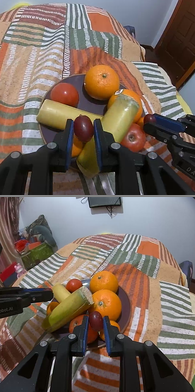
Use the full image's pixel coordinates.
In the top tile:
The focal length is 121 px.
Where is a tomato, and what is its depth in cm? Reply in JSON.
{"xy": [64, 94], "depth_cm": 18.2}
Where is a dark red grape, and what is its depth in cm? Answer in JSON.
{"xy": [83, 128], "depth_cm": 11.1}
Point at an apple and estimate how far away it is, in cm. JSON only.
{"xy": [133, 139], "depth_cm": 14.8}
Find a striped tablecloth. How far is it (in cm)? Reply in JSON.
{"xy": [5, 83], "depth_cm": 20.2}
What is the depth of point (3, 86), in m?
0.20
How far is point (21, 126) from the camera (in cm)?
16.4
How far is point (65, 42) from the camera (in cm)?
32.0
